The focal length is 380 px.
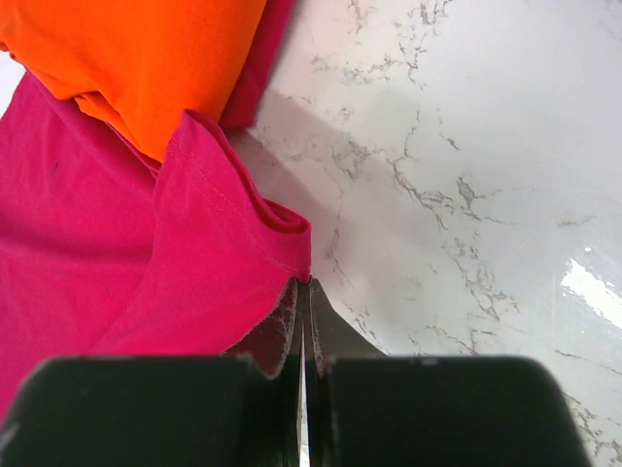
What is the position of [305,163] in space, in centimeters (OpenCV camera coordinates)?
(-0.2, -3.7, 19.8)

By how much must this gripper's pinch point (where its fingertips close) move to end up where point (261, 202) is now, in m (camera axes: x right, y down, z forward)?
(-0.019, -0.035, 0.020)

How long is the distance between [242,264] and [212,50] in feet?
0.338

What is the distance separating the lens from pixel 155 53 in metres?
0.180

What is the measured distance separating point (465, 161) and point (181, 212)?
143mm

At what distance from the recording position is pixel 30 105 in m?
0.313

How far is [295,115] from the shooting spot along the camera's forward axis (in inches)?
7.94

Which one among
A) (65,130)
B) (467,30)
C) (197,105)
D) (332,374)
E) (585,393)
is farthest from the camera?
(65,130)

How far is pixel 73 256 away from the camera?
0.896 ft

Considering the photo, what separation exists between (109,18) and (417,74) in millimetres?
162

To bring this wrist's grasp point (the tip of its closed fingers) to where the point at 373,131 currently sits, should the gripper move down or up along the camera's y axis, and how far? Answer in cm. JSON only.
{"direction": "up", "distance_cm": 7.0}

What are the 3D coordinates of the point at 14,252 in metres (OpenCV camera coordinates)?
(-0.245, 0.015, 0.311)

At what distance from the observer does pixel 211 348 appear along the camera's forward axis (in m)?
0.203

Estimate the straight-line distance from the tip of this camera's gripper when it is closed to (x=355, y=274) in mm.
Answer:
42

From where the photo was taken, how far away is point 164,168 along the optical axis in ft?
0.657

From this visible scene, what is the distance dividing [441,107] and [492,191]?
0.141ft

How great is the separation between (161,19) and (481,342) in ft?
0.663

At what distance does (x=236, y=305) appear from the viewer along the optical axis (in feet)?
0.641

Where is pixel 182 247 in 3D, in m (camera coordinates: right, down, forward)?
(-0.069, 0.007, 0.208)

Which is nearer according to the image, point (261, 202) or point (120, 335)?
point (261, 202)

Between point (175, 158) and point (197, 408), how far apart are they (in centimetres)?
18.3

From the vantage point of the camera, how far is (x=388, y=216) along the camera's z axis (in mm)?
177

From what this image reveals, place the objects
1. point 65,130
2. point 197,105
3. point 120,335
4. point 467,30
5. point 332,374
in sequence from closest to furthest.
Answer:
point 332,374 → point 467,30 → point 197,105 → point 120,335 → point 65,130

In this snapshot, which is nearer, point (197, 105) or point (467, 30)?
point (467, 30)

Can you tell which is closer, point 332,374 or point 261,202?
point 332,374

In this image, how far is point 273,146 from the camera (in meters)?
0.208

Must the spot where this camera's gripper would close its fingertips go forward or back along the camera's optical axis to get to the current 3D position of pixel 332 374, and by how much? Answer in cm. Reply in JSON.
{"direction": "back", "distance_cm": 11.3}
